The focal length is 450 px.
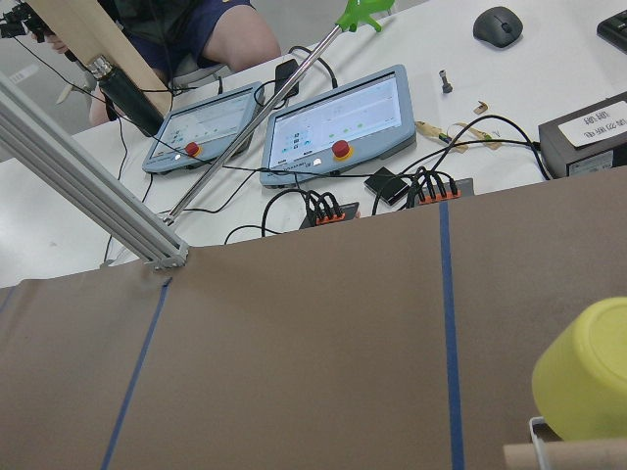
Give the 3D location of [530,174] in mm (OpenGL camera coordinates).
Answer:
(299, 82, -628)

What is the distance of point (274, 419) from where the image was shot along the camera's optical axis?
1.518 feet

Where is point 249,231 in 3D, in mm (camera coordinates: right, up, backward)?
(-117, 3, -814)

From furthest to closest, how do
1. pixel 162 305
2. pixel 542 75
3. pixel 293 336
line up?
pixel 542 75 > pixel 162 305 > pixel 293 336

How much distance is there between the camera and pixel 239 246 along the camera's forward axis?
2.103 ft

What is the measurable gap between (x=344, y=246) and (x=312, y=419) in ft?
0.676

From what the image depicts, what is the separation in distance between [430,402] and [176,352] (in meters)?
0.325

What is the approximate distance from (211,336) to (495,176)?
45.1 cm

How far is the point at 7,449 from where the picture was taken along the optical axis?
0.602 meters

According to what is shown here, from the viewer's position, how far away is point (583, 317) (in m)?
0.244

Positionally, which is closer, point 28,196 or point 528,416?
point 528,416

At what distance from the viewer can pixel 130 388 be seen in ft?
1.881

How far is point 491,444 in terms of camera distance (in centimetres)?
36.7

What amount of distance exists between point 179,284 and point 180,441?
22.2cm

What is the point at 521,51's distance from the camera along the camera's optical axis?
789mm

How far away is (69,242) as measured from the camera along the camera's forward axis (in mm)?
1080

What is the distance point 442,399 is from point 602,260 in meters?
0.195

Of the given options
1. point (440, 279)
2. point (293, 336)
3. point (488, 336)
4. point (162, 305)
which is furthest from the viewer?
point (162, 305)

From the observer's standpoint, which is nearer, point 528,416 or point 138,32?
point 528,416

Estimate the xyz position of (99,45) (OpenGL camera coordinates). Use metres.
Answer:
(-0.530, 0.463, -1.112)

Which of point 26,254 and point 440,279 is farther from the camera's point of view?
point 26,254

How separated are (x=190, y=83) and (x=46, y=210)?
590 mm

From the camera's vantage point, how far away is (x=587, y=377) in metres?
0.232
